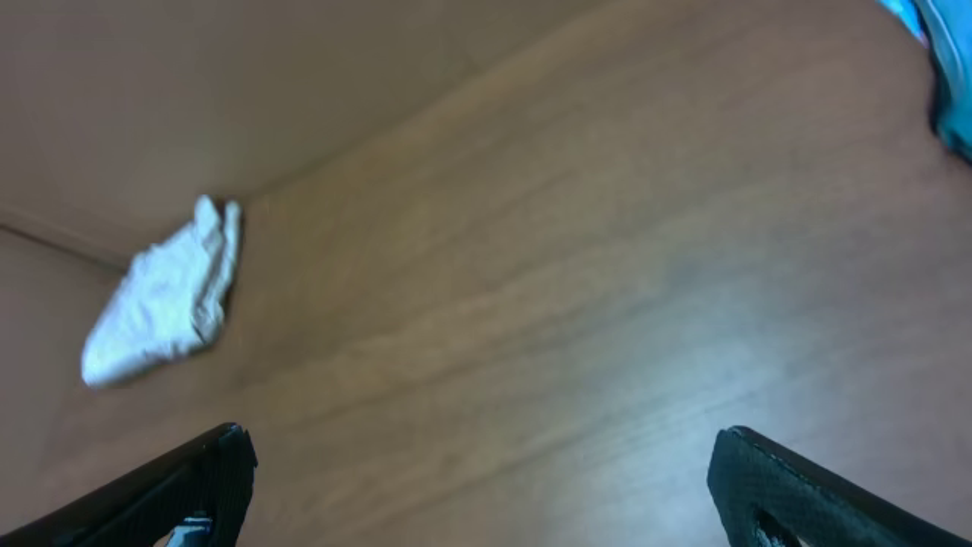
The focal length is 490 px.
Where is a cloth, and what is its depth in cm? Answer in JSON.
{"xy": [160, 321], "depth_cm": 77.3}
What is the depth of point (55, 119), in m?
0.712
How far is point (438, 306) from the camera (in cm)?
57.2
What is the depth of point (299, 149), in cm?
81.9
